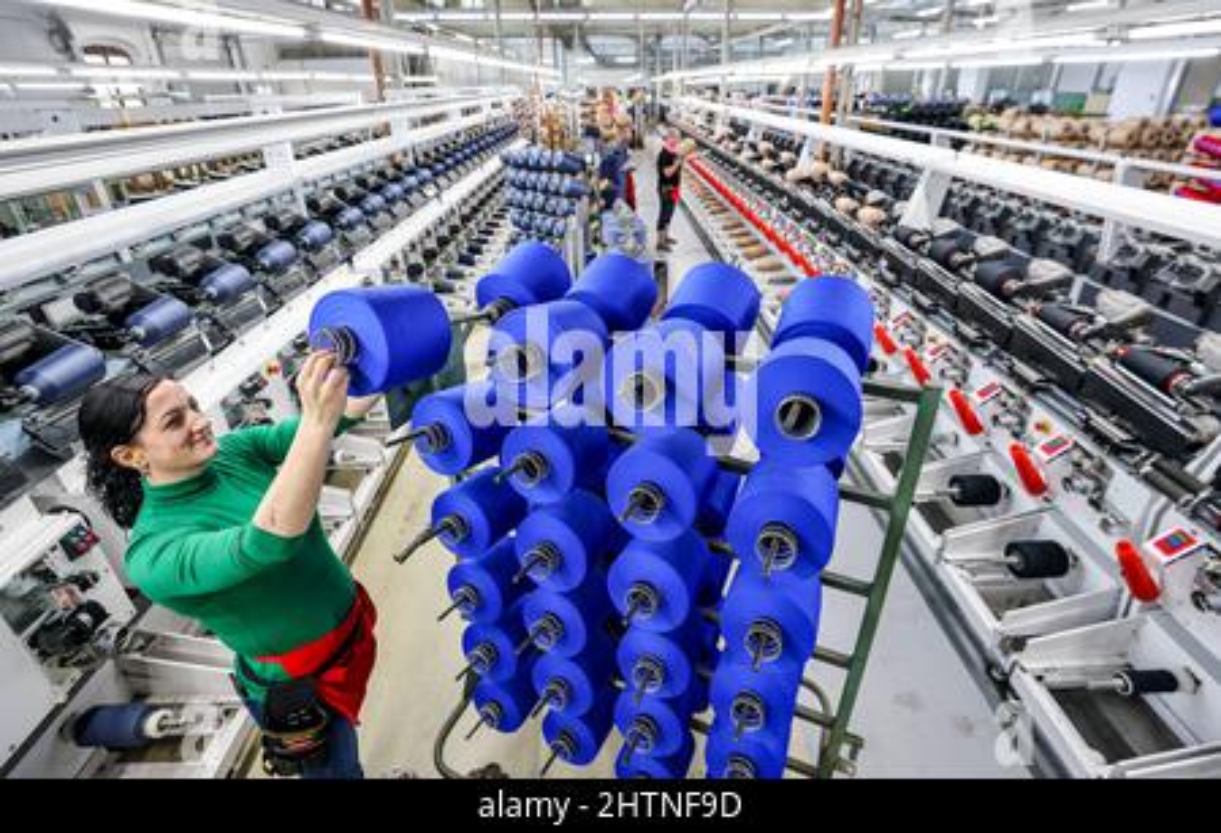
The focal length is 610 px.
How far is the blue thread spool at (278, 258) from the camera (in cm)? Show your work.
Opposite edges: (255, 256), (298, 256)
Physical size ~ 31.1 cm
Size in pixels = 298 - 255 = 43 px
Distance = focal length * physical size / size in pixels = 610 * 31.1 / 43 = 441.2 cm
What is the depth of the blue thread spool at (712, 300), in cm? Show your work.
Opposite edges: (675, 286), (759, 311)
Physical size ~ 30.4 cm
Size in pixels = sqrt((759 - 675)**2 + (311 - 286)**2) = 88 px
Distance = focal length * physical size / size in pixels = 610 * 30.4 / 88 = 210.7 cm
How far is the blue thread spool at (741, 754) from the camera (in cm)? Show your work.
Opposite edges: (704, 753), (787, 755)
Physical size ~ 27.9 cm
Size in pixels = sqrt((787 - 704)**2 + (755 - 753)**2) = 83 px
Distance = focal length * physical size / size in pixels = 610 * 27.9 / 83 = 205.0 cm
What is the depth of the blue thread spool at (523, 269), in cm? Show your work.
Opposite edges: (474, 292), (571, 272)
Physical size ~ 37.5 cm
Size in pixels = sqrt((571 - 474)**2 + (292 - 272)**2) = 99 px
Distance = focal length * physical size / size in pixels = 610 * 37.5 / 99 = 231.1 cm
